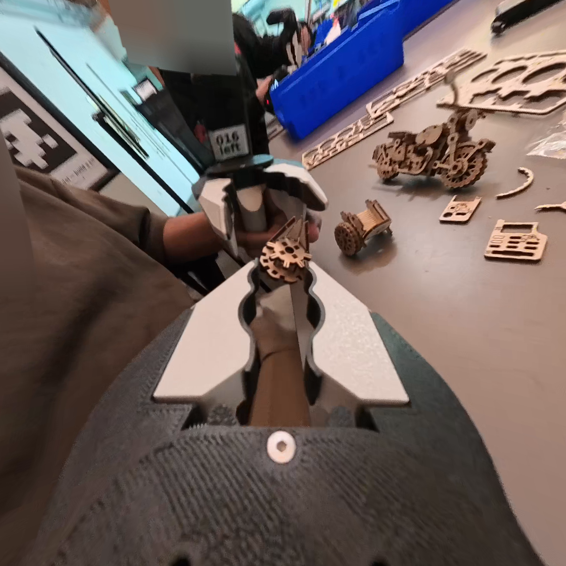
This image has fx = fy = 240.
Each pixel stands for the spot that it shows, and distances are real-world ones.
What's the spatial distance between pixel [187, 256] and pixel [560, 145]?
434 mm.
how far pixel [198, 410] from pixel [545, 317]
185 mm.
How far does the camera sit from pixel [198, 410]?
62 mm.
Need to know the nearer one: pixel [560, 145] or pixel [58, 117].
Pixel [560, 145].
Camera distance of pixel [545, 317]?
134 mm.
